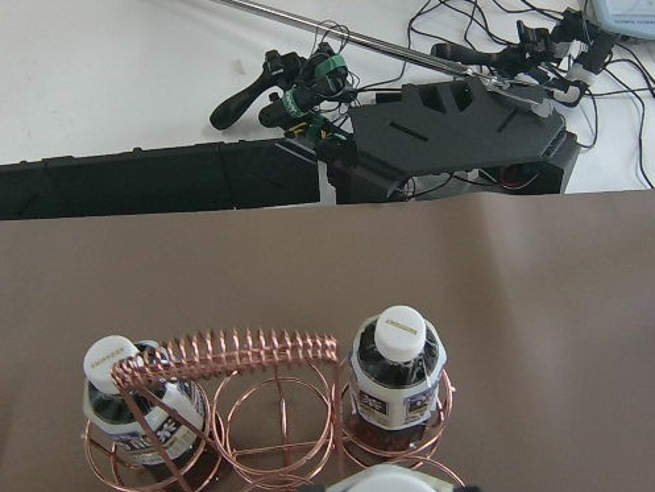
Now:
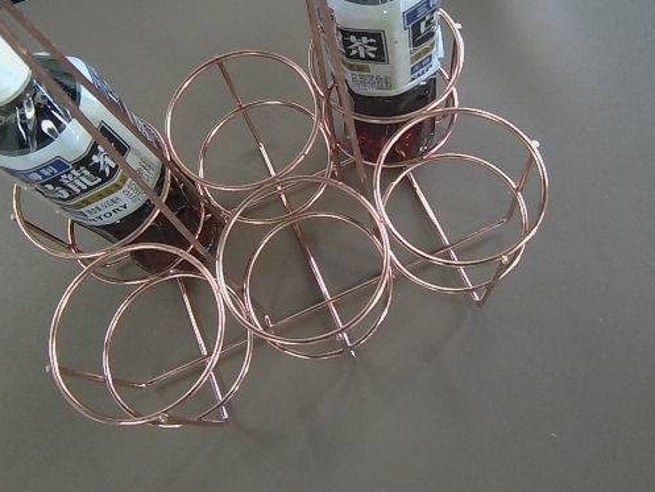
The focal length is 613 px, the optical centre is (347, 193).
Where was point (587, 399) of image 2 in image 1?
out of view
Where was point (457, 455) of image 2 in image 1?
out of view
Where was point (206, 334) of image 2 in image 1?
out of view
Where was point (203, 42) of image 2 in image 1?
[267, 294]
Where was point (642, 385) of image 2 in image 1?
out of view
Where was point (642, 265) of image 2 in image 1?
out of view
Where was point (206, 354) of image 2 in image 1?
out of view
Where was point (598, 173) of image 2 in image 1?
out of view
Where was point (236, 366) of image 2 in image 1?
out of view
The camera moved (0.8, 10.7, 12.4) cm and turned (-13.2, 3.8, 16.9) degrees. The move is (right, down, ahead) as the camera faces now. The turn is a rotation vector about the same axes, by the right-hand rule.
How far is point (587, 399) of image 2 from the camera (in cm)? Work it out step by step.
In image 1: out of view, so can't triangulate
Depth by eye ≈ 37.4 cm
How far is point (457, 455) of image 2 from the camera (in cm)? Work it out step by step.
In image 1: out of view, so can't triangulate
Depth by eye ≈ 36.8 cm
